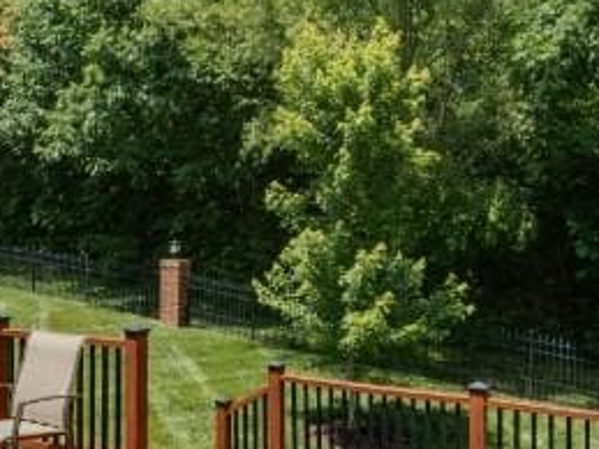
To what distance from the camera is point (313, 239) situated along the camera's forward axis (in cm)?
1044

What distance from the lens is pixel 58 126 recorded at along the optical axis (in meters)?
15.9

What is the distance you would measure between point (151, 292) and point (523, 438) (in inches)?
290

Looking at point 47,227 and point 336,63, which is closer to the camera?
point 336,63

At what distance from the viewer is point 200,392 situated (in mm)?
10977

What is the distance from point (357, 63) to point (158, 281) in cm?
693

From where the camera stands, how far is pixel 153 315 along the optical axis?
14.9 meters

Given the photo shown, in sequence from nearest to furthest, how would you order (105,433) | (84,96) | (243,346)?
(105,433), (243,346), (84,96)

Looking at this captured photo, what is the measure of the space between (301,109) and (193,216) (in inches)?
285

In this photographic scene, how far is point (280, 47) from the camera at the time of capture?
47.9 ft

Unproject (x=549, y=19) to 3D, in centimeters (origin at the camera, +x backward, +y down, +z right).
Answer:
(-1331, -301, 364)

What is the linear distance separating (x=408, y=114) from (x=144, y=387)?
6.13 m

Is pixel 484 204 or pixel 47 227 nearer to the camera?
pixel 484 204

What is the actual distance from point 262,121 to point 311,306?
539cm

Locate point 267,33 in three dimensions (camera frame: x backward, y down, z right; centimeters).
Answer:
(-1454, -313, -54)

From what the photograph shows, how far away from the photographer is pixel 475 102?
45.6 ft

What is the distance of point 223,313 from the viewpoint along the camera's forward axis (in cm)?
1470

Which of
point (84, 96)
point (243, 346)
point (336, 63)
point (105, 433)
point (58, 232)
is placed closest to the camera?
point (105, 433)

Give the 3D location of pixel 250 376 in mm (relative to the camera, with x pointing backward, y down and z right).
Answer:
(-11788, 2001, -655)

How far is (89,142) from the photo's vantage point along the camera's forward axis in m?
15.7

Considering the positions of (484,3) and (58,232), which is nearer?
(484,3)

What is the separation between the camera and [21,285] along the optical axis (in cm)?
1633

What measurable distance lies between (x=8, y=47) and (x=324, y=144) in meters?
10.4
